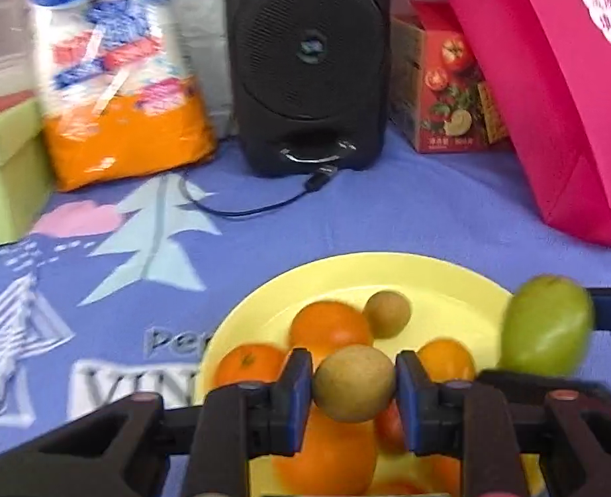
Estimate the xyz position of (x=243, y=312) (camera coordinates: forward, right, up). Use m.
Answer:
(0.283, -0.036, -0.036)

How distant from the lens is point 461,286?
0.30 m

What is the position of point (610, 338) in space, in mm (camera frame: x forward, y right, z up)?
(266, 188, -57)

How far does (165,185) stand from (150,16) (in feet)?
0.50

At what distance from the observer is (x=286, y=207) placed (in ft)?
1.28

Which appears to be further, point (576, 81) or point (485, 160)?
point (485, 160)

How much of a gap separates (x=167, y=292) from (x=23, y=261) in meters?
0.13

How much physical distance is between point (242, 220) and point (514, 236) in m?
0.21

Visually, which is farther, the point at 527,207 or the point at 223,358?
the point at 527,207

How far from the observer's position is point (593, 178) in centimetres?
33.1

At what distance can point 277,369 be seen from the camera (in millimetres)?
234

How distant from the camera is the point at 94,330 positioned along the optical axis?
285 millimetres

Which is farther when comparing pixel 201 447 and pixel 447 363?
pixel 447 363

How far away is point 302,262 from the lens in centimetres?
33.5

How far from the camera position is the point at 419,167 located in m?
0.43

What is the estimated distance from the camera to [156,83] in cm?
40.8

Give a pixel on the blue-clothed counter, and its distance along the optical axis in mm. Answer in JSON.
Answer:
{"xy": [402, 210], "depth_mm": 380}

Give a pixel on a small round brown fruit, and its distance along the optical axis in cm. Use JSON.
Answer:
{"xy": [353, 382], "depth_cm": 13.7}

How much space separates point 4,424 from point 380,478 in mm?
202
